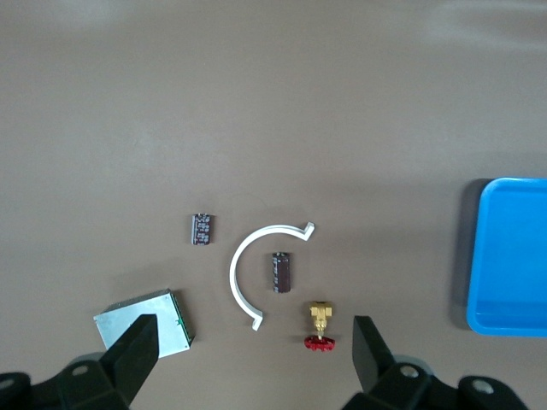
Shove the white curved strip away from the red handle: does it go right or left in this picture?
left
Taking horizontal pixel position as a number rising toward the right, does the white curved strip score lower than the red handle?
yes
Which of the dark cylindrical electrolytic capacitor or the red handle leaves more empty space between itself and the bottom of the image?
the dark cylindrical electrolytic capacitor
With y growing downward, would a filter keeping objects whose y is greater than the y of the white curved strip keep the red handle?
yes
